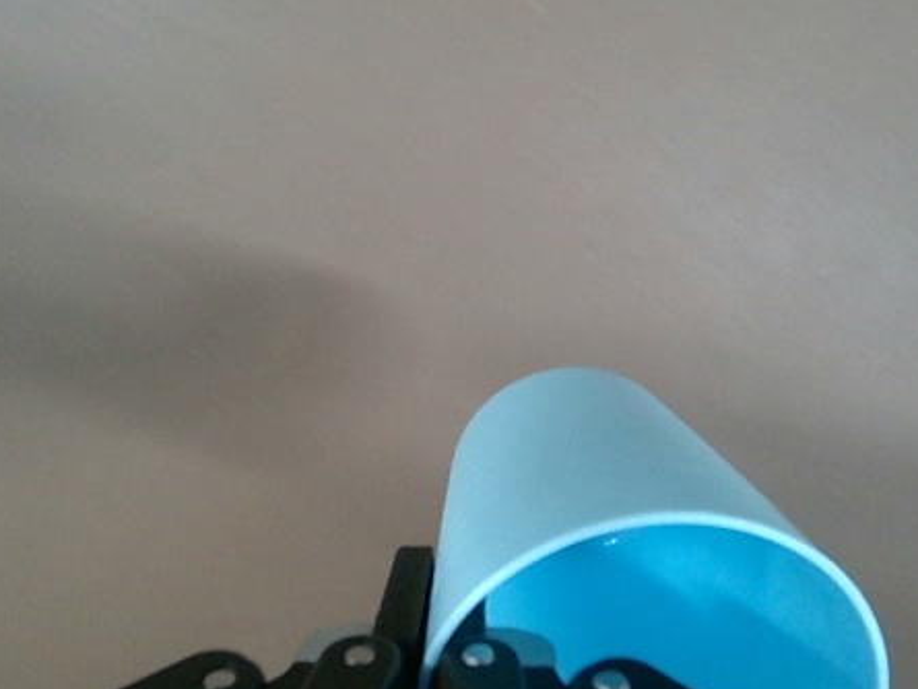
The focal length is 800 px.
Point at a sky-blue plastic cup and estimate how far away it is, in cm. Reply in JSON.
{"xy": [733, 624], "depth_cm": 16.5}
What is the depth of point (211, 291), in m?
0.329
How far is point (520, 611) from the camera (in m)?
0.194
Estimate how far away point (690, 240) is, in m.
0.350
